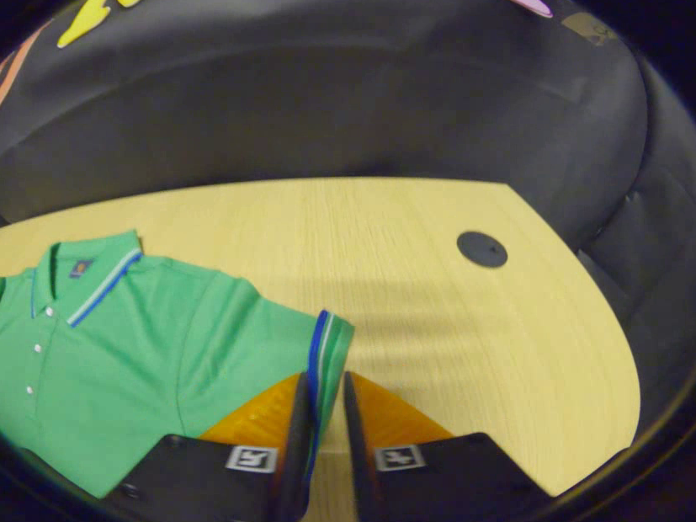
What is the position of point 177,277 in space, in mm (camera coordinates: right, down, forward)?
(-138, 16, 187)

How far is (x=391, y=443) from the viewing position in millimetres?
72

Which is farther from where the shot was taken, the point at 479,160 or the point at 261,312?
the point at 479,160

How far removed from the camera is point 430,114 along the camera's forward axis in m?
0.27

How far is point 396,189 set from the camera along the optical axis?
30.5cm

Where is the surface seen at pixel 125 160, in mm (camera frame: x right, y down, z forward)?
(-294, -155, 245)

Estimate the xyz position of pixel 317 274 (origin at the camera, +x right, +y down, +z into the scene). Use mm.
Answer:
(-23, 11, 201)

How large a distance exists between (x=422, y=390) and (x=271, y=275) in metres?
0.14

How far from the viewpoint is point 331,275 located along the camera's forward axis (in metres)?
0.20

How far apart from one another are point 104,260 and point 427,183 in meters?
0.39

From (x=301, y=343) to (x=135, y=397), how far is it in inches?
4.71

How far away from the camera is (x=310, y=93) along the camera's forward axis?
0.24 m

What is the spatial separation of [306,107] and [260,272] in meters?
0.21

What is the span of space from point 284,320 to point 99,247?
235 mm

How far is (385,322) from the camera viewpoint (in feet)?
0.56

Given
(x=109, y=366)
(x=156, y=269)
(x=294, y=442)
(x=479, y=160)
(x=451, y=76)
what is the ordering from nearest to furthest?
(x=294, y=442) < (x=109, y=366) < (x=156, y=269) < (x=451, y=76) < (x=479, y=160)

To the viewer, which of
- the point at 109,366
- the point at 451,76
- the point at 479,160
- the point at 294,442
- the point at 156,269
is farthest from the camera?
the point at 479,160

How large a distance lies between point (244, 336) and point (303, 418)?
86 mm

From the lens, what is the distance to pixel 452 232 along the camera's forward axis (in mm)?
247

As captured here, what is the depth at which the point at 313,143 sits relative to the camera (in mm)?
288

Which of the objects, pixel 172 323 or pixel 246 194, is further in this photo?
pixel 246 194

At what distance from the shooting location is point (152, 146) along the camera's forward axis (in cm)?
24.3

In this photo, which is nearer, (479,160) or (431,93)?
(431,93)
